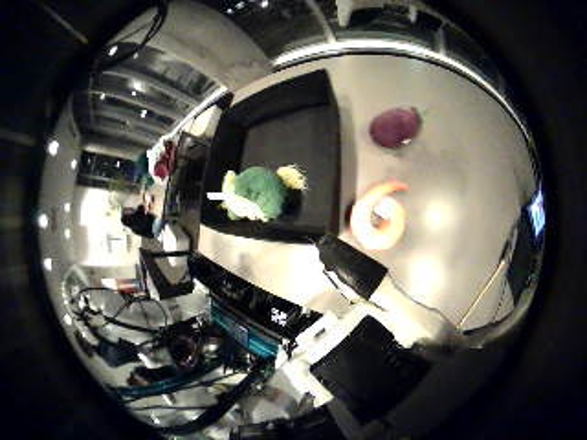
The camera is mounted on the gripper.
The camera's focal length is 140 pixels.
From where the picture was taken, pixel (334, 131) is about 208 millimeters away.
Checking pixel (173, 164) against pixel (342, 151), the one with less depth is pixel (342, 151).
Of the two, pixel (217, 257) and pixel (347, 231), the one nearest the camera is pixel (347, 231).
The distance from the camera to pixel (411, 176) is 252 millimeters.
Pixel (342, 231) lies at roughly 323 millimeters from the camera.
